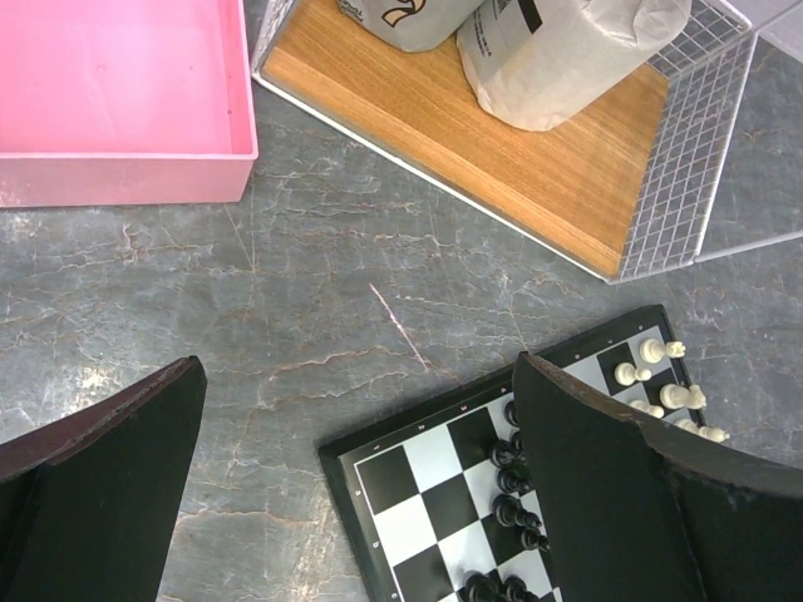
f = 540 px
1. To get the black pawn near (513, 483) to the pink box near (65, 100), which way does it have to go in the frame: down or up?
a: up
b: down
a
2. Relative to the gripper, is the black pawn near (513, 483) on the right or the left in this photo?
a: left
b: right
b
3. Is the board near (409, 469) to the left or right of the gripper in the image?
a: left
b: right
b
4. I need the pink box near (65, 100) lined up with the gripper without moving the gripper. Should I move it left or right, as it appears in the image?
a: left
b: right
b
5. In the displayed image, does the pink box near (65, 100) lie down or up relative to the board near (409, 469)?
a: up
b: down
a
